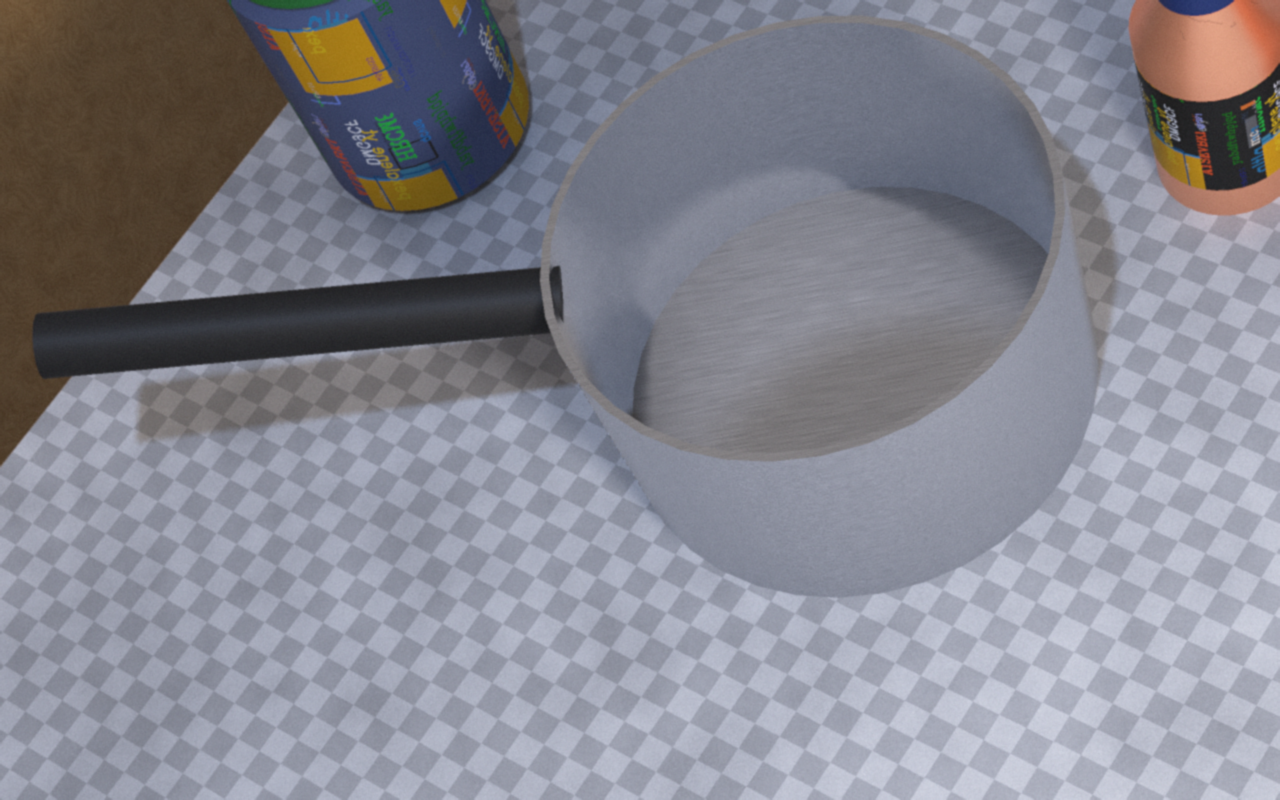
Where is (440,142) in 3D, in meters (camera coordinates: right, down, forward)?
(-0.072, -0.094, 1.046)

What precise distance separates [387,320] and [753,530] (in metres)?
0.136

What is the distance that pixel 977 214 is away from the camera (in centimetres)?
100.7

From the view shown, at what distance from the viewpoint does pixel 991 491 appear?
0.915m

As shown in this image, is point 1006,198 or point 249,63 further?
point 249,63

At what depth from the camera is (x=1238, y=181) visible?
96.7 cm

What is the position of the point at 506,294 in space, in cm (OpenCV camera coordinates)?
(-4.3, -3.4, 92.7)

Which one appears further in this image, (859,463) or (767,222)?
(767,222)

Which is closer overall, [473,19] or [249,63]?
[473,19]

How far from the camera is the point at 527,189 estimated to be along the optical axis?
1073mm

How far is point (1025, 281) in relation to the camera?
3.238ft

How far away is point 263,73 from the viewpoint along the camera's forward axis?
152.4 centimetres

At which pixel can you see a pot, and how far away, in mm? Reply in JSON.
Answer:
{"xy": [763, 305], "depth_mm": 1011}

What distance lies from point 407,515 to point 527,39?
0.209 m

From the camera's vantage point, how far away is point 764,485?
0.884 meters

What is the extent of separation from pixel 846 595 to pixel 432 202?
0.236 metres

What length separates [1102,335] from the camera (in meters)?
0.972

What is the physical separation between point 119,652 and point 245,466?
0.081 meters
